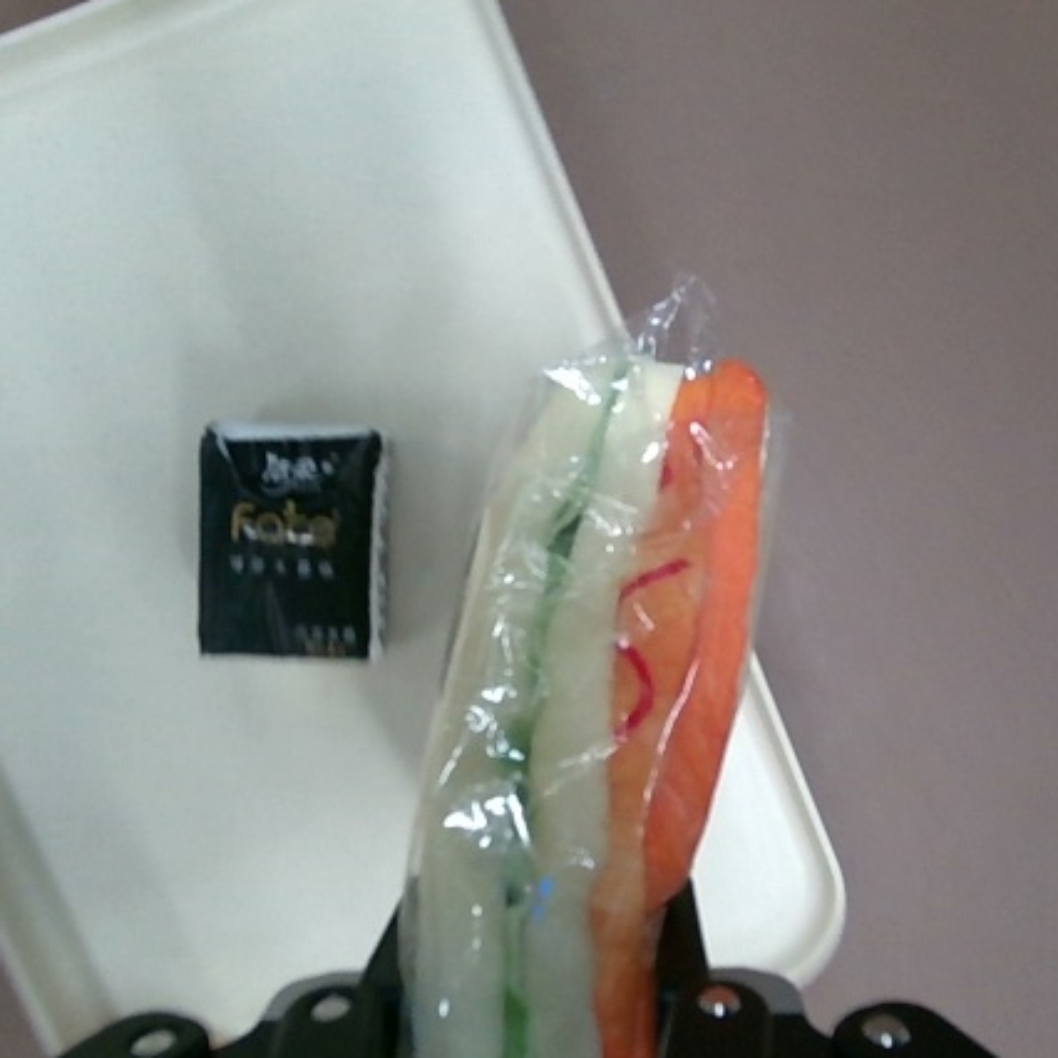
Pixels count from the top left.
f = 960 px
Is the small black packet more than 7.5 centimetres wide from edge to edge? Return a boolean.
False

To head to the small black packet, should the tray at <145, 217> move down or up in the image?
down

